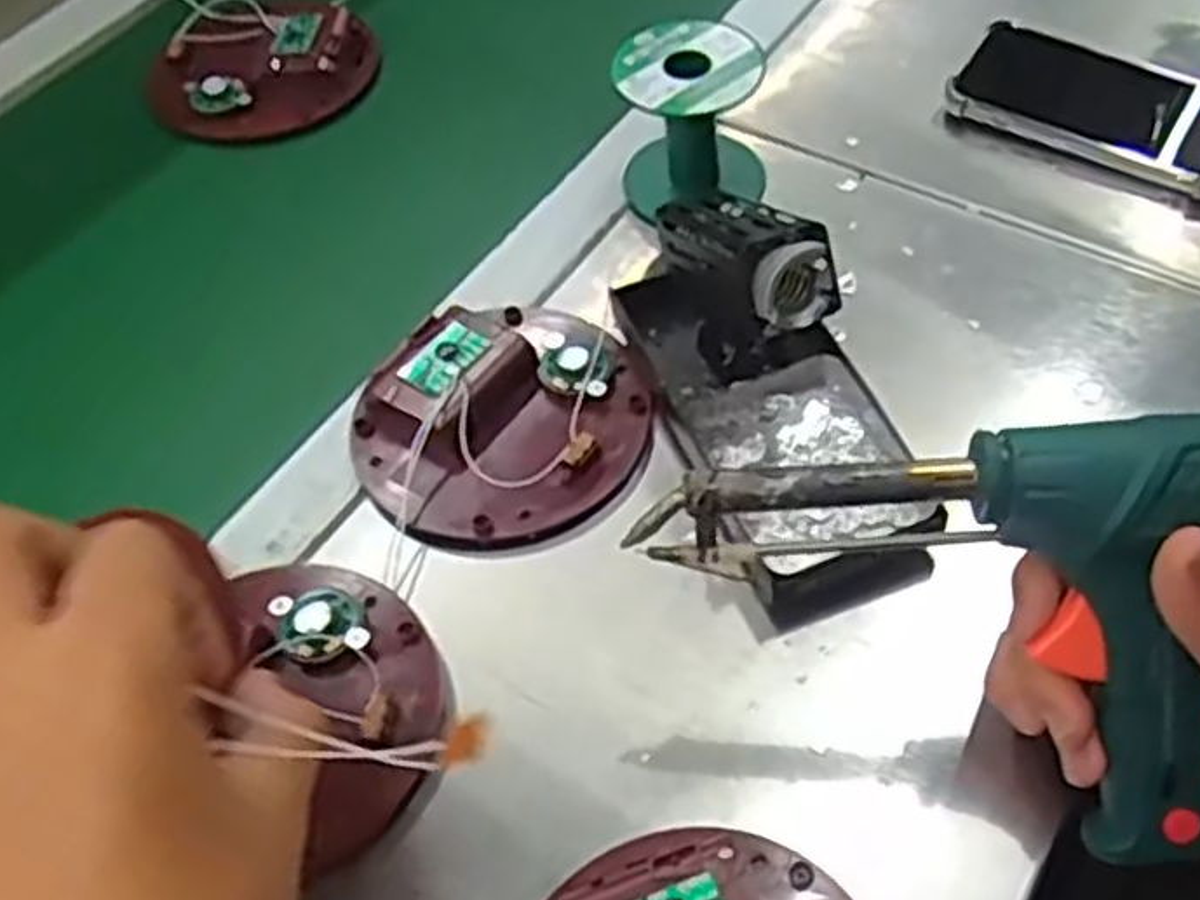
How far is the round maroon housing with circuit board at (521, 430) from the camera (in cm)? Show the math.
Endpoints: (349, 430), (654, 430)
Physical size ≈ 12.7 cm
Apparent size = 654 - 349 = 305 px
Focal length ≈ 1130 px
Depth = focal length * physical size / apparent size = 1130 * 12.7 / 305 = 47.1 cm
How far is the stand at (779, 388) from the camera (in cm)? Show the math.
Endpoints: (684, 206), (849, 604)
Physical size ≈ 16.4 cm
Apparent size = sqrt((849 - 684)^2 + (604 - 206)^2) = 431 px
Depth = focal length * physical size / apparent size = 1130 * 16.4 / 431 = 43.0 cm
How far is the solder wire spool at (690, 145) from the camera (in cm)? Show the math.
Endpoints: (655, 25), (655, 228)
Physical size ≈ 9.7 cm
Apparent size = 228 - 25 = 203 px
Depth = focal length * physical size / apparent size = 1130 * 9.7 / 203 = 54.0 cm
